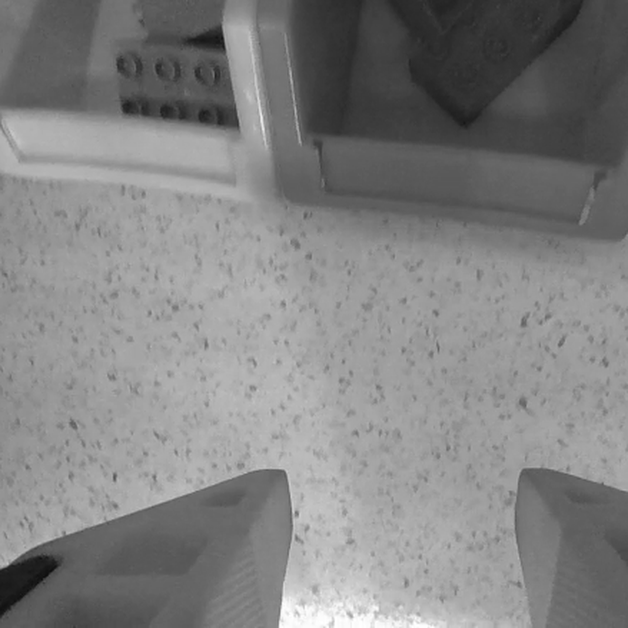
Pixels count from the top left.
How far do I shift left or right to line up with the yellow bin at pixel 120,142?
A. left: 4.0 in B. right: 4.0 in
A
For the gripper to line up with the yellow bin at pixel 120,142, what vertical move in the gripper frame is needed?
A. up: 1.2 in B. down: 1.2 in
A
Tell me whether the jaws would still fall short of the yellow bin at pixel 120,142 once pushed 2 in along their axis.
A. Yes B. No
A
